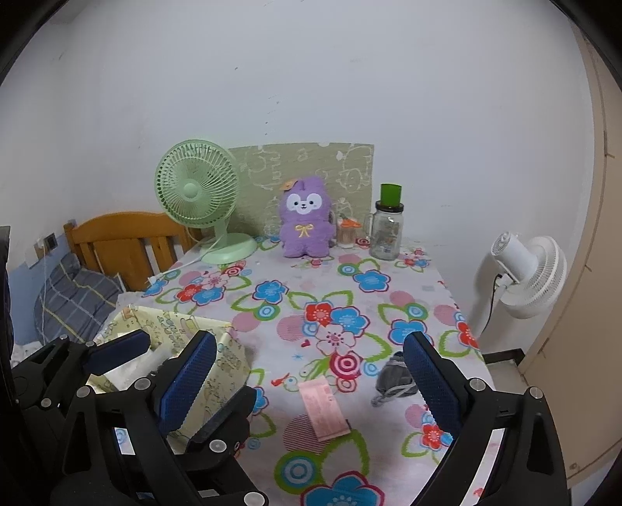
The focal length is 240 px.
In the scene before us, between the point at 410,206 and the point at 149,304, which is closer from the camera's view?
the point at 149,304

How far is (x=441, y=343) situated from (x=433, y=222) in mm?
459

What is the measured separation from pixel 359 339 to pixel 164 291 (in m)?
0.45

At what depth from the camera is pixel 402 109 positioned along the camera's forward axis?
0.52 meters

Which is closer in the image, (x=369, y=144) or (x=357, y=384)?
(x=357, y=384)

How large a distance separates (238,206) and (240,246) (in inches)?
6.33

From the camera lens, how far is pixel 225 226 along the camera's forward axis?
63.3 cm

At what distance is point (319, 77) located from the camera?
1.655ft

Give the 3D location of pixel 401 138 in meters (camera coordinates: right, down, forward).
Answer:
(0.260, -0.360, 0.566)

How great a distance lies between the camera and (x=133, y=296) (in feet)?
2.04

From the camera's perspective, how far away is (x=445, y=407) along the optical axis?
65 millimetres

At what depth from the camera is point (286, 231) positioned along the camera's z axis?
60.7 cm

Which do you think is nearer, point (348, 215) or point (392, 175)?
point (392, 175)

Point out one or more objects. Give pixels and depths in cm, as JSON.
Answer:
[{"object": "grey knit pouch", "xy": [393, 376], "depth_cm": 27.0}, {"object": "counter", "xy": [350, 280], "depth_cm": 51.9}]

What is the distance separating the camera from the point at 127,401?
5.6cm

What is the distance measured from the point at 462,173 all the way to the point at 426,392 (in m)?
0.74

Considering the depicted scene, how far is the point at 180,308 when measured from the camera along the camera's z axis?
44.5 centimetres

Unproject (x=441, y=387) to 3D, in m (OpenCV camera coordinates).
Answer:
(0.049, 0.045, 0.071)
